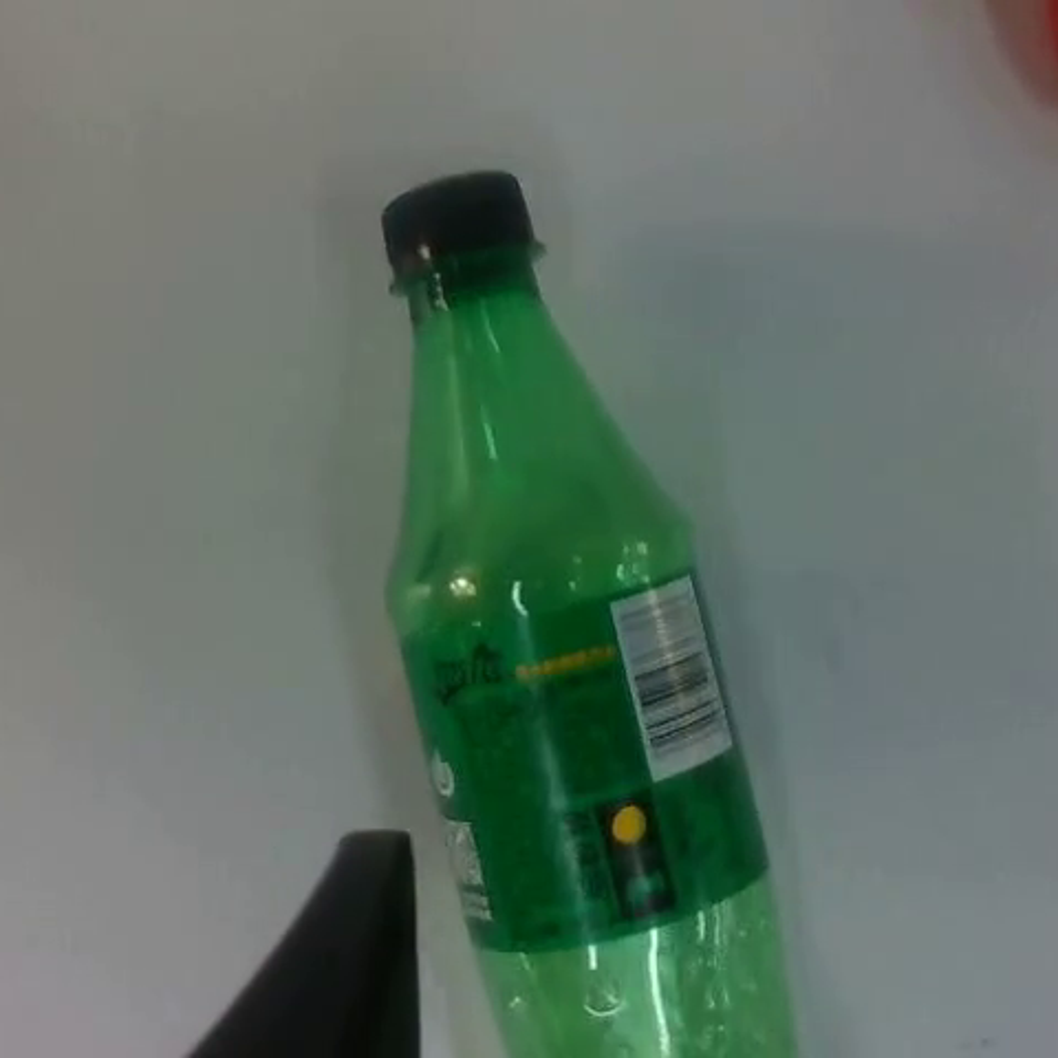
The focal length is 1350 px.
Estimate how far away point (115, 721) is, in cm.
28.5
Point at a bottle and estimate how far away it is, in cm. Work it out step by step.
Location: (585, 765)
Endpoints: (405, 667), (701, 598)
Apparent size = sqrt((701 - 405)**2 + (667 - 598)**2) = 304 px
Physical size ~ 5.8 cm
Distance = focal length * physical size / apparent size = 1350 * 5.8 / 304 = 25.8 cm
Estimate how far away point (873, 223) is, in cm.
32.0
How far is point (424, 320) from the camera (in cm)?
26.9
